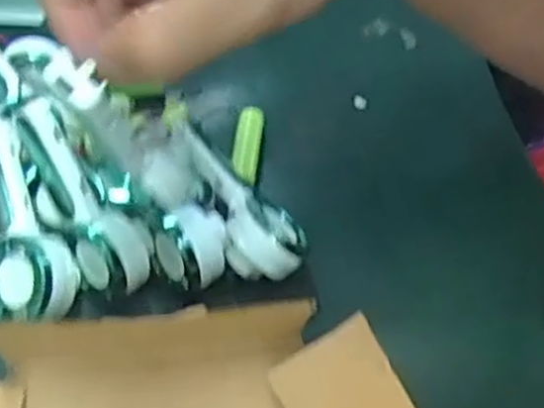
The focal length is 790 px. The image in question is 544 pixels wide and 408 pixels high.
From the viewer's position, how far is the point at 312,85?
0.453 m

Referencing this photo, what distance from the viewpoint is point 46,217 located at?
37.2 cm

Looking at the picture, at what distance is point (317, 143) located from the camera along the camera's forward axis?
1.462 feet

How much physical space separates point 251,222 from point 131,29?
13.2 centimetres

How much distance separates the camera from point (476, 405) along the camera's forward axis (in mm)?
348

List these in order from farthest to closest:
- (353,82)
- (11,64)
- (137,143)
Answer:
1. (353,82)
2. (11,64)
3. (137,143)

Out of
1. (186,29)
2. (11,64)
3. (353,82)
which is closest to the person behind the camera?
(186,29)

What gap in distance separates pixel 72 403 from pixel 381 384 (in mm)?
125

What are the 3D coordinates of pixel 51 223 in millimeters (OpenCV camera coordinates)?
(-103, 9, 374)

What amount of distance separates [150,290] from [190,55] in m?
0.146

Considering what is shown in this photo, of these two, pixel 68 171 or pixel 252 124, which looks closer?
pixel 68 171

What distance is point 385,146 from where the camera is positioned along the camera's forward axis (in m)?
0.455

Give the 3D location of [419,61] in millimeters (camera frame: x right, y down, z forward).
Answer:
(91, -87, 481)

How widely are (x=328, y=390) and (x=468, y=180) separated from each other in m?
0.192

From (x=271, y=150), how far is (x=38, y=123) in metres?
0.130

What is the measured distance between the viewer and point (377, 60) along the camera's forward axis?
0.478 meters

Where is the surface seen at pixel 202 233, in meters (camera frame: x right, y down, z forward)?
(-0.032, 0.013, 0.359)

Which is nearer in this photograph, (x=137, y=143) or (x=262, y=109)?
(x=137, y=143)

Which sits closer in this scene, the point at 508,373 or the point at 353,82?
the point at 508,373

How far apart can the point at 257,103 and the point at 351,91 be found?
0.060m

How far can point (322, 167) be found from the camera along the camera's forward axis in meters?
0.441

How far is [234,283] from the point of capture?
0.372 metres

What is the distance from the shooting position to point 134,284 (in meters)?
0.357
